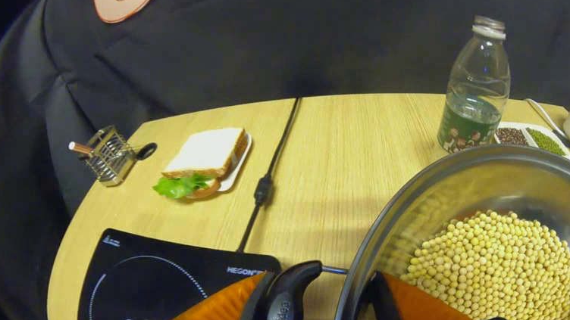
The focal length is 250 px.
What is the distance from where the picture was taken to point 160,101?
651 mm

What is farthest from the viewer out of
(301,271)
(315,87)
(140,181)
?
(315,87)

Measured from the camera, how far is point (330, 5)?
1.218 ft

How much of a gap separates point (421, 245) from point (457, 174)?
67 millimetres

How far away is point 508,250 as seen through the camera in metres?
0.116

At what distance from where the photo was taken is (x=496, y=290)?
10.0 cm

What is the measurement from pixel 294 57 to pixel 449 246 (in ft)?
1.591

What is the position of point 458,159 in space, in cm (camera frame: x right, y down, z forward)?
(11.6, -0.2, 13.3)

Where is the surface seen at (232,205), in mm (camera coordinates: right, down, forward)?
(-68, 64, 298)

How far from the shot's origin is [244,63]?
1.690ft

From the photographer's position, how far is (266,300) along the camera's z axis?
3.99 inches

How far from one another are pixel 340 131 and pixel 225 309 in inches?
12.80

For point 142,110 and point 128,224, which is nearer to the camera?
point 128,224

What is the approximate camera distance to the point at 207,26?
44.5 cm

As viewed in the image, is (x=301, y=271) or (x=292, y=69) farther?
(x=292, y=69)

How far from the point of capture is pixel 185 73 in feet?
1.830

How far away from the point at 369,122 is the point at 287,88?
256 millimetres

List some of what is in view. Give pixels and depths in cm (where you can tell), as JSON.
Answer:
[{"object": "pot", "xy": [494, 202], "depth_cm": 14.5}, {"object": "cooktop", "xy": [153, 277]}, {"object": "handle", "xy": [284, 319], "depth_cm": 8.8}]
